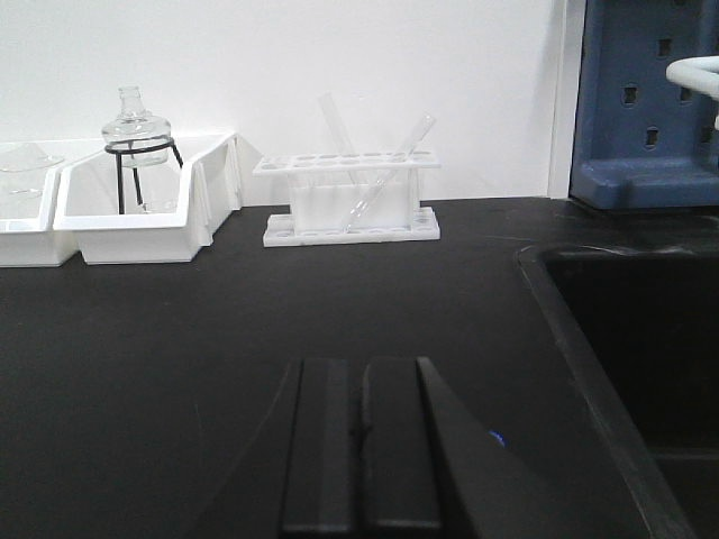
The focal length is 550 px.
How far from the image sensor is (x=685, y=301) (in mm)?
626

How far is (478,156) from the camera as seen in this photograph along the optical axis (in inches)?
31.48

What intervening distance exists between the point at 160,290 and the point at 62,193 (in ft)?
0.570

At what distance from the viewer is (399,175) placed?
0.671m

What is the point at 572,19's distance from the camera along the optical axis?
2.335ft

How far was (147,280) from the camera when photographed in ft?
2.032

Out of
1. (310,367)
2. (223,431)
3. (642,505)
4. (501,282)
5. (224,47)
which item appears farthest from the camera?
(224,47)

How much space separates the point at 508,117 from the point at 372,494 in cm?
76.0

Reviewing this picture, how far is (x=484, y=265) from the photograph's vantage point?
603mm

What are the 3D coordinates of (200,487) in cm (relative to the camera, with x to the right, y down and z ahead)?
(-9.5, 14.4, 33.7)

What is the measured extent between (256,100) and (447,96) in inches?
10.52

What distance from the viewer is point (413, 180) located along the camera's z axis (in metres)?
0.672

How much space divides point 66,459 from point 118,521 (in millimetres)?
75

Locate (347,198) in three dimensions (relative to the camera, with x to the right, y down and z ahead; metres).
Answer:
(-0.013, -0.064, 0.688)

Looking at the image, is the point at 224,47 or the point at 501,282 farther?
the point at 224,47

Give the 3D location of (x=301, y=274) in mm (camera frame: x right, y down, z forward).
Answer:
(-62, 27, 609)

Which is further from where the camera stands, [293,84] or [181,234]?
[293,84]

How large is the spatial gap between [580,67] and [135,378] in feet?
2.109

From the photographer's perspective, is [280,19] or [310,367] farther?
[280,19]

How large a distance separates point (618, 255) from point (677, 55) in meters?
0.294

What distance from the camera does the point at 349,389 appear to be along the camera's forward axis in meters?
0.101

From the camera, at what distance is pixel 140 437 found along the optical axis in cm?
38.3

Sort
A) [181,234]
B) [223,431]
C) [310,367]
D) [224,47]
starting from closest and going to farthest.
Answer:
[310,367]
[223,431]
[181,234]
[224,47]
